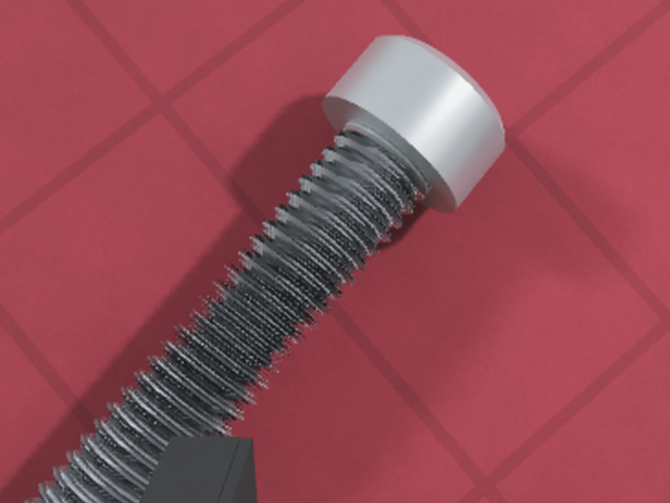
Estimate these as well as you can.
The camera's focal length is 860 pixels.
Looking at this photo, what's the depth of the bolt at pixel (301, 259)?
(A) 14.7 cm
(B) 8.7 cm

A

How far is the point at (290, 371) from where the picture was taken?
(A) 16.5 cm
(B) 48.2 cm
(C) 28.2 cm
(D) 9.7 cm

A

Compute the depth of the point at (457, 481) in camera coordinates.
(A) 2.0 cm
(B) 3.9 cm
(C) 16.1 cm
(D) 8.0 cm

C

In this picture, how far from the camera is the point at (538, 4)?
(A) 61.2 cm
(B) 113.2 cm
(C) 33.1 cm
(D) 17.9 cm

D

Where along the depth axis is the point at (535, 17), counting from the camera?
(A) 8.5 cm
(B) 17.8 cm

B

